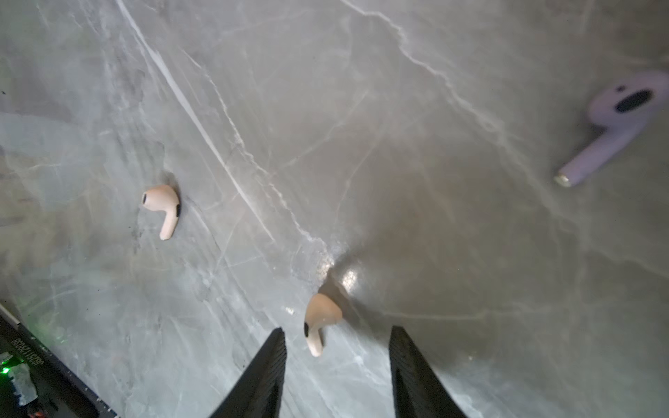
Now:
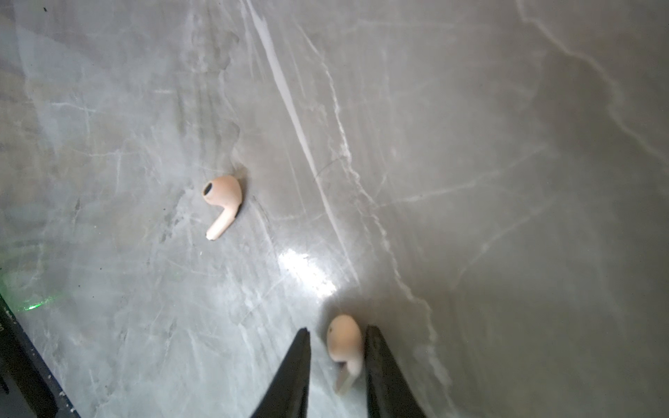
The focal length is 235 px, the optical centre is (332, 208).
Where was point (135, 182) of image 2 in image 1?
[104, 212]
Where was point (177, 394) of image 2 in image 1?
[177, 370]
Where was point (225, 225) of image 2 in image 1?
[172, 225]
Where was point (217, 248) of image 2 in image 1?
[173, 246]
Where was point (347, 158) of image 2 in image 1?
[241, 144]
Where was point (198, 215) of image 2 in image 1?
[153, 223]
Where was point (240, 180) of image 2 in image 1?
[174, 186]
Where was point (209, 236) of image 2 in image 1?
[162, 237]
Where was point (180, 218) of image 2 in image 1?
[142, 231]
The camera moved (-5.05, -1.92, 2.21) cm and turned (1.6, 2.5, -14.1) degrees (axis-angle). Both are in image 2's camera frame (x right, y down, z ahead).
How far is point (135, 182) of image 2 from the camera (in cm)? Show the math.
Match in image 1: (104, 212)
Lens distortion: small
With the camera's turn undone = (104, 212) rotated by (-1.6, -2.5, 14.1) degrees = (89, 159)
Parallax in x = 89 - 135 = -46 px
Pixels from centre = 89 - 332 = -243 px
Depth = (focal length × move right - pixels from centre × move ahead) / parallax = (235 × (-5.05) - (-243) × 2.21) / (-46) = (-1186.75 - (-537.03)) / (-46) = -649.72 / (-46) = 14.1 cm
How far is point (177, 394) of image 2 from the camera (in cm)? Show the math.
Match in image 1: (177, 370)
Lens distortion: small, but non-square pixels can throw off triangulation
Depth by eye ≈ 13.4 cm
